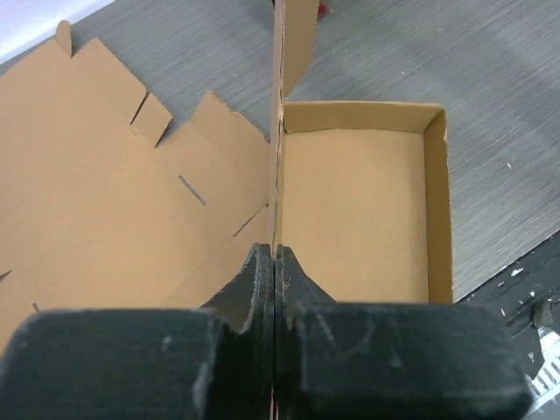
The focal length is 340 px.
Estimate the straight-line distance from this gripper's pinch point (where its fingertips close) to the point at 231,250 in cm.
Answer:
30.3

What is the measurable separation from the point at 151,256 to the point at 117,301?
0.070 m

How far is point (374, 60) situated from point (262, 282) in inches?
19.46

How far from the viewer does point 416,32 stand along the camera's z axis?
514 mm

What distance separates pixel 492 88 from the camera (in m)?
0.476

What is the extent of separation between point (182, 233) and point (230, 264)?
7.9 centimetres

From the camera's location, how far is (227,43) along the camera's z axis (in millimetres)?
542

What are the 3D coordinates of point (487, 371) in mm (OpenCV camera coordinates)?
(18, 14, 30)

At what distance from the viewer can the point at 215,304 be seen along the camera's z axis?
0.087 meters

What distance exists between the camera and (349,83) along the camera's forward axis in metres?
0.500

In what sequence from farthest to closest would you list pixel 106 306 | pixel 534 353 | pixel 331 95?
pixel 331 95 → pixel 106 306 → pixel 534 353

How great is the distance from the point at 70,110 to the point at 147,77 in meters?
0.130

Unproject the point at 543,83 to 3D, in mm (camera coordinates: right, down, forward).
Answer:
(364, -178, 471)

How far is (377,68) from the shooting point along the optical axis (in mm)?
503

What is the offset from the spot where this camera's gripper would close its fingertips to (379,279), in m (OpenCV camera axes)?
(0.120, 0.062, 0.259)

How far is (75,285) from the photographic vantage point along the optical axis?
0.452m

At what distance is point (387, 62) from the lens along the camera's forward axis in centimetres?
50.4

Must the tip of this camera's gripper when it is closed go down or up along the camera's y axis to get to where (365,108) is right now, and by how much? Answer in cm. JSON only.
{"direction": "up", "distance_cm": 14.2}

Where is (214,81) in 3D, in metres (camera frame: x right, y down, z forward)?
(-0.101, -0.199, 0.523)

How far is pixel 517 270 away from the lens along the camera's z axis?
1.329 feet

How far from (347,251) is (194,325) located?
397 millimetres

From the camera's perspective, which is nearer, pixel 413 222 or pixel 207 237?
pixel 413 222

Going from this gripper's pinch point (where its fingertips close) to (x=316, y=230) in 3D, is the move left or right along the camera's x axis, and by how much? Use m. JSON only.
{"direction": "right", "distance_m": 0.047}

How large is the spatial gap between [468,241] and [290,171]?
23.7 centimetres

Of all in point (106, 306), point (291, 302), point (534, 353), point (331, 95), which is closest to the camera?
point (291, 302)

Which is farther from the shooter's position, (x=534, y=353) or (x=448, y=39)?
(x=448, y=39)

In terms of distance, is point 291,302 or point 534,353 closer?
point 291,302
